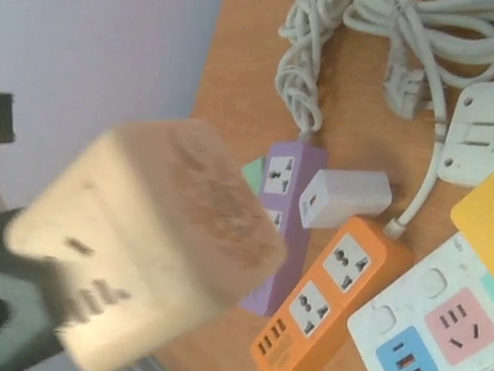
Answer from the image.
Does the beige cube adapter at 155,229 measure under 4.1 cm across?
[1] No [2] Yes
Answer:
1
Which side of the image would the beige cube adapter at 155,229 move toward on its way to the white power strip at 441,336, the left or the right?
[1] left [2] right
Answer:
2
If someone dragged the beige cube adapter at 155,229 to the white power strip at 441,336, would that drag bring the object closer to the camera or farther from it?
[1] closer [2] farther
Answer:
2
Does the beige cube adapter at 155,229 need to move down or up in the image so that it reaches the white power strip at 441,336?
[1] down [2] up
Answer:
1
